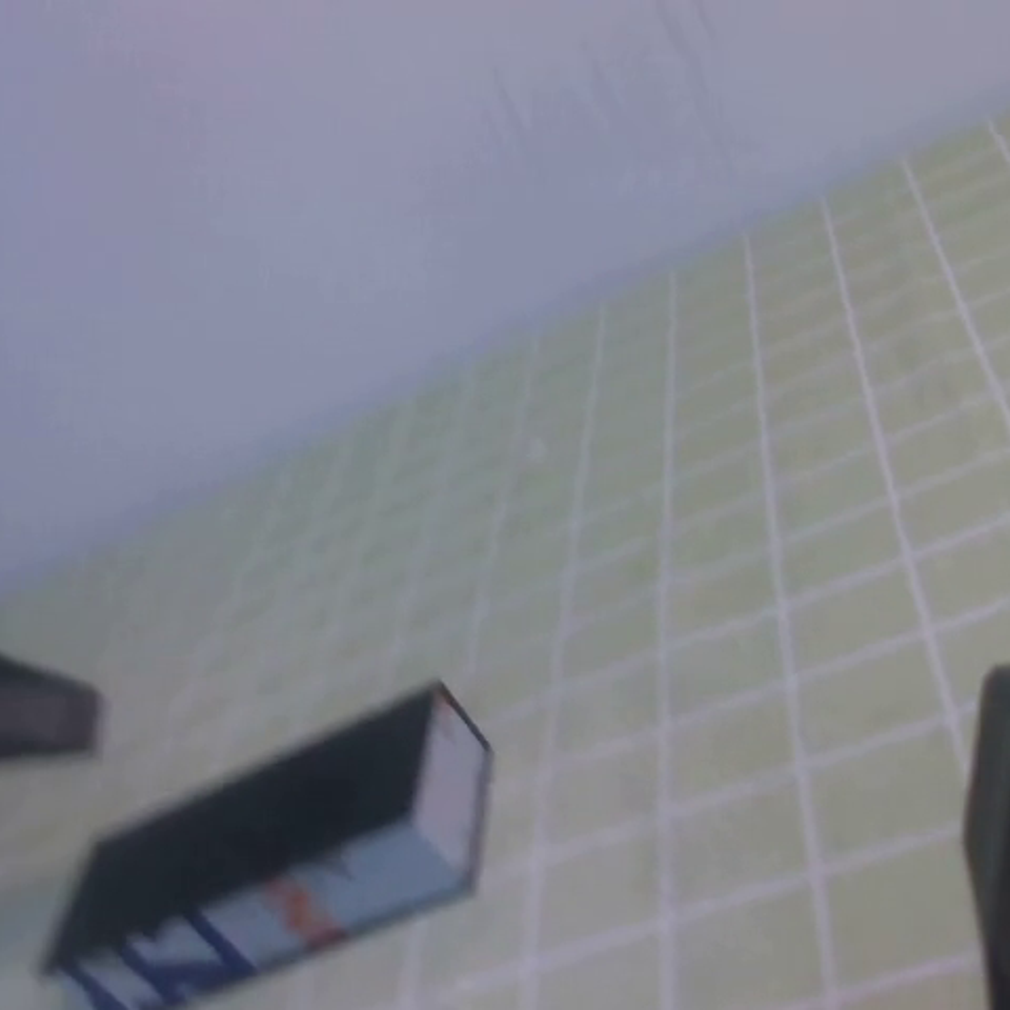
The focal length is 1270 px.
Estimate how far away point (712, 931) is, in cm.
36.8
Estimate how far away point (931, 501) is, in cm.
45.1
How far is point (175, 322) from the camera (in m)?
0.80
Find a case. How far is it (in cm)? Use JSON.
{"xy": [276, 861], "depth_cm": 43.7}
